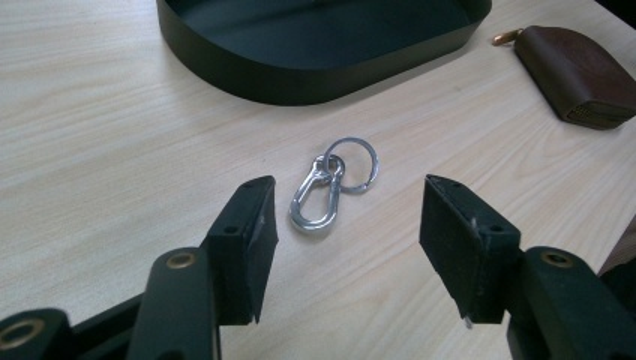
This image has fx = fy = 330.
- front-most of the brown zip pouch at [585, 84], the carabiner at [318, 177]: The carabiner
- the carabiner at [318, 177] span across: 2.0 cm
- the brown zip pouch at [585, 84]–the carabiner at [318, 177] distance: 24.5 cm
